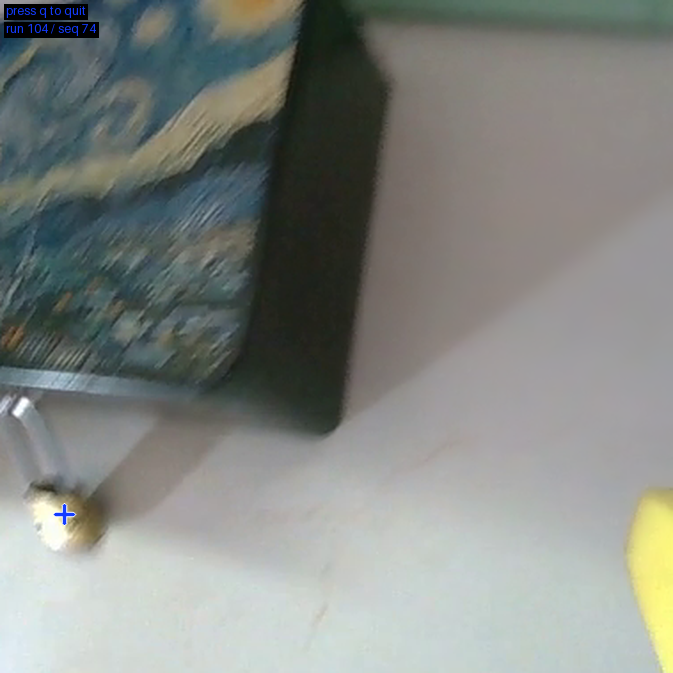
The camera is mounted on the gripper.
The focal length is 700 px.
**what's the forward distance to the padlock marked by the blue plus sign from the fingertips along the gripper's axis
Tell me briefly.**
Approximately 146 millimeters.

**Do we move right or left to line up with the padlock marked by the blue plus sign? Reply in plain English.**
Left for the padlock marked by the blue plus sign.

